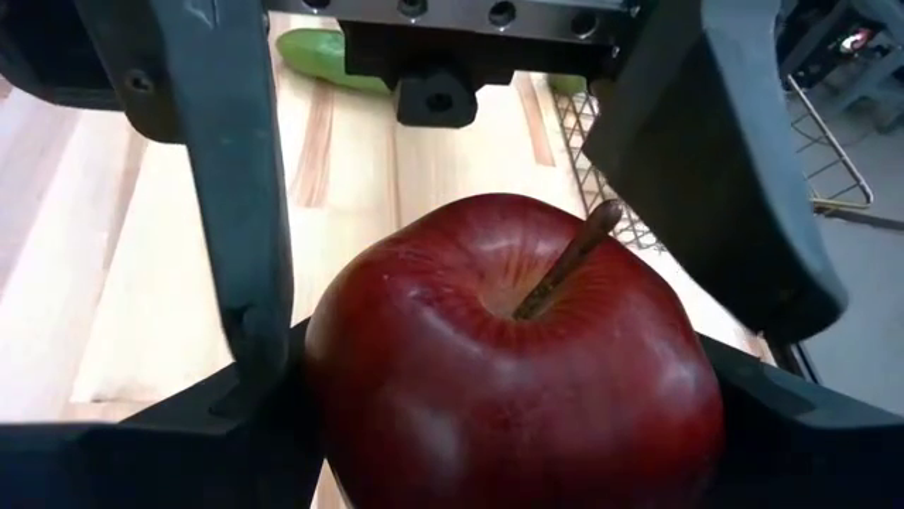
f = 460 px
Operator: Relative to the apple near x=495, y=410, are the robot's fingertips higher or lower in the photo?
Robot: The robot's fingertips are higher in the photo.
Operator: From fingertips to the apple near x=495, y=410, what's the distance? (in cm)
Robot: Roughly 5.6 cm.
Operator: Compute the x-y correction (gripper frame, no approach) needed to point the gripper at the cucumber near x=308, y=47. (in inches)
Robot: Move the gripper 5.2 in left and 3.2 in up.
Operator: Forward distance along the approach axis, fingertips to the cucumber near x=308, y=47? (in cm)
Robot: Something like 33.4 cm.
